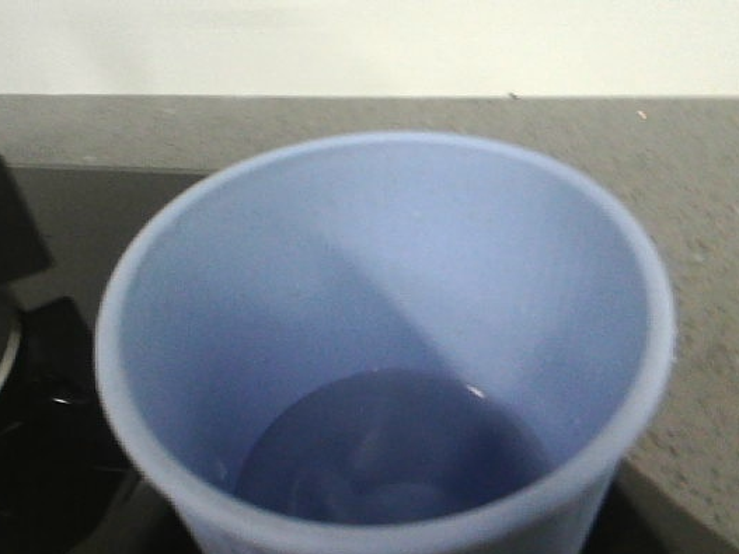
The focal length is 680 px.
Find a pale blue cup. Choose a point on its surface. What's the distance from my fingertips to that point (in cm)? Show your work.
Where the fingertips would meet: at (397, 508), depth: about 11.7 cm
Pale blue cup: at (464, 258), depth: about 14.5 cm
Ahead = object depth - fingertip depth = 14.5 - 11.7 = 2.8 cm
Right of the fingertips: about 1.4 cm
Down from the fingertips: about -4.5 cm
Distance = sqrt(ahead^2 + right^2 + down^2) = sqrt(2.8^2 + 1.4^2 + (-4.5)^2) = 5.5 cm
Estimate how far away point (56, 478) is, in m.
0.217
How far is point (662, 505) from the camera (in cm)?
9.8
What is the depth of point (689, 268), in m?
0.281
